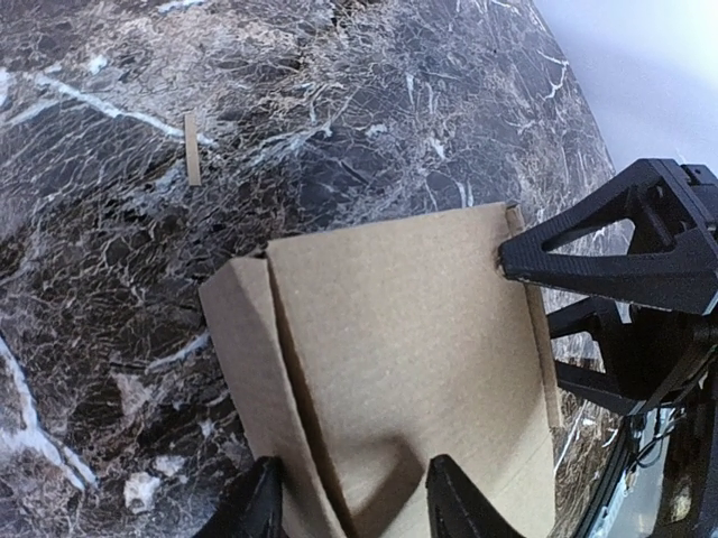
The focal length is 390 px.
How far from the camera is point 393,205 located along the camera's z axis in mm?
189

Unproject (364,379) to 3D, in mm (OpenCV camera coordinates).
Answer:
(4, 27, 92)

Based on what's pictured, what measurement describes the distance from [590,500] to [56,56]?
0.535 m

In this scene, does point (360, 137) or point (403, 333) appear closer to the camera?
point (403, 333)

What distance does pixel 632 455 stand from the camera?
0.387 metres

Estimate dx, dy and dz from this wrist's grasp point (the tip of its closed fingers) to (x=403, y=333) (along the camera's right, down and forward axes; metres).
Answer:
(0.012, -0.037, 0.009)

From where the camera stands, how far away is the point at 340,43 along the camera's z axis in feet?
0.607

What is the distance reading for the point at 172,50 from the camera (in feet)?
0.435

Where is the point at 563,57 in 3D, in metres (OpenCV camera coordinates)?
(0.294, -0.292, 0.416)

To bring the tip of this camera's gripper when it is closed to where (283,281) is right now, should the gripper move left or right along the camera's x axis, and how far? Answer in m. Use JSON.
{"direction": "left", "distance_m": 0.017}

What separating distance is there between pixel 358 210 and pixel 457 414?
0.102m

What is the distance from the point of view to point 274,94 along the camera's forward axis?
159 millimetres

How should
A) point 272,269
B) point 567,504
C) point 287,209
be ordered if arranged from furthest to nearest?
point 567,504 → point 287,209 → point 272,269

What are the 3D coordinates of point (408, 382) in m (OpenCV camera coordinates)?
(0.016, 0.030, 0.099)

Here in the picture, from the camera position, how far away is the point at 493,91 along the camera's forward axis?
0.882ft

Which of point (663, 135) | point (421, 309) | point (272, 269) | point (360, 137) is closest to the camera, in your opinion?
point (272, 269)

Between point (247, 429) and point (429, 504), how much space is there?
0.059 meters

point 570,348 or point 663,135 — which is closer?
point 570,348

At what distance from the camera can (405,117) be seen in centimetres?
20.4

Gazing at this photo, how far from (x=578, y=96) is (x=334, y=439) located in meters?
0.519

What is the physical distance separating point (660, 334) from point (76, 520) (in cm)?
24.0

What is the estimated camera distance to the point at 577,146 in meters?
0.364

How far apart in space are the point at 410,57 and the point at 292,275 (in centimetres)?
19.4

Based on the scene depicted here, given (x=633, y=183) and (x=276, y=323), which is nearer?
(x=276, y=323)

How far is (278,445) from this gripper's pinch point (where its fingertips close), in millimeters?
23

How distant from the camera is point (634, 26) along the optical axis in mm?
356

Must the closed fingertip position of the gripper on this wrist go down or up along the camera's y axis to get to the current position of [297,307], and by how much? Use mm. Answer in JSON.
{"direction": "up", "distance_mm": 46}
